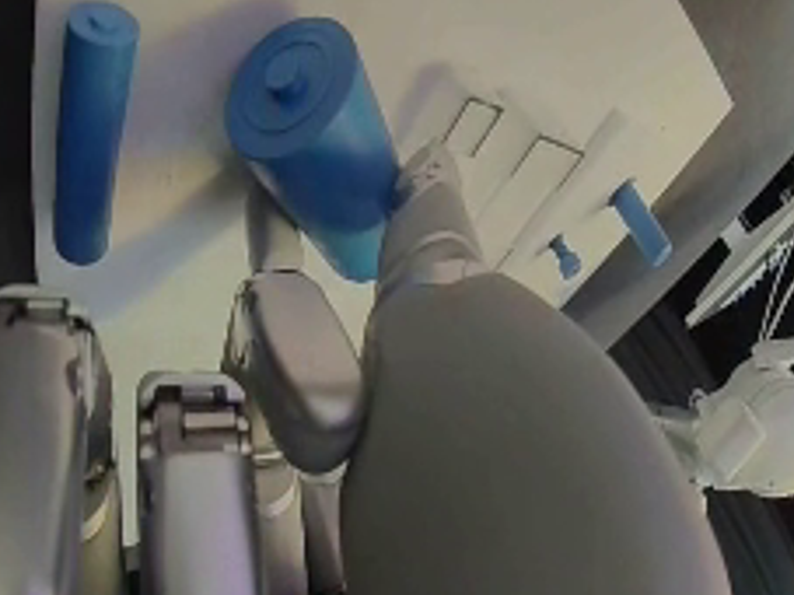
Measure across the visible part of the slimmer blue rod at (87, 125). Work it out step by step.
True size: about 4.8 cm
Endpoints: (68, 259), (105, 6)
Size in pixels = sqrt((105 - 68)^2 + (259 - 6)^2) = 256 px
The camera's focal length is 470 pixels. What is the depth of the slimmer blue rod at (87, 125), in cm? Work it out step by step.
Distance from the camera = focal length * true size / size in pixels = 470 * 4.8 / 256 = 8.8 cm
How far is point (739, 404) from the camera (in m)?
0.329
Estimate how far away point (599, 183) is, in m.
0.244
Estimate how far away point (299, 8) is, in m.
0.101
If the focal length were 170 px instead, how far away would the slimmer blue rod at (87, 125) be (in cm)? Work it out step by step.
Distance from the camera = focal length * true size / size in pixels = 170 * 4.8 / 256 = 3.2 cm
